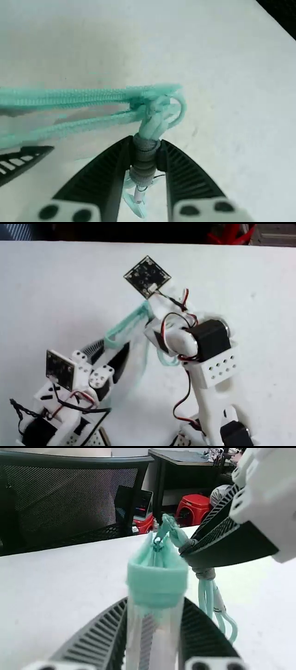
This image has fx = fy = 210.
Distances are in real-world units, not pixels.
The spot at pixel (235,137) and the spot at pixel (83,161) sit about 24.2 cm from each other.
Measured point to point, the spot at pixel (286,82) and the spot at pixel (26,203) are 45.4 cm apart.
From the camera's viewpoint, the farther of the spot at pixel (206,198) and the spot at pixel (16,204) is the spot at pixel (16,204).
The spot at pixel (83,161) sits 30.2 cm from the camera.
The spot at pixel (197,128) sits 33.5 cm from the camera.
